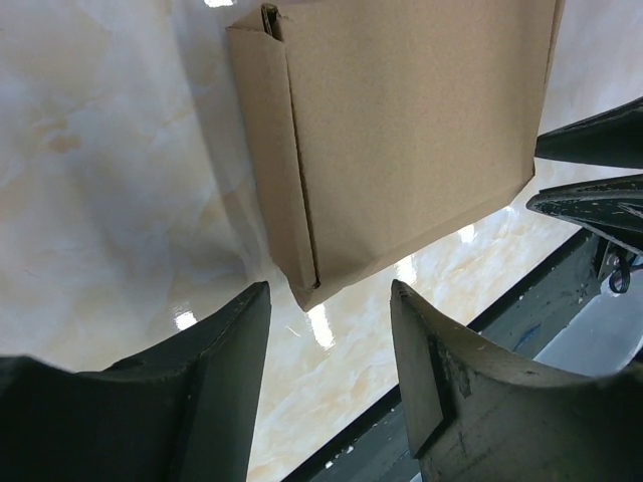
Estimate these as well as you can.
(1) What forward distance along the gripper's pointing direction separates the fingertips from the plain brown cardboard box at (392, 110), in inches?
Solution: around 1.2 inches
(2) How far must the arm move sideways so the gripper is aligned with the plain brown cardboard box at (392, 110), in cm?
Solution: right by 1.9 centimetres
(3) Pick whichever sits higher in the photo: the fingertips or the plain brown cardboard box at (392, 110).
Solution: the plain brown cardboard box at (392, 110)
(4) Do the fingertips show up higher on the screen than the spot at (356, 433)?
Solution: yes
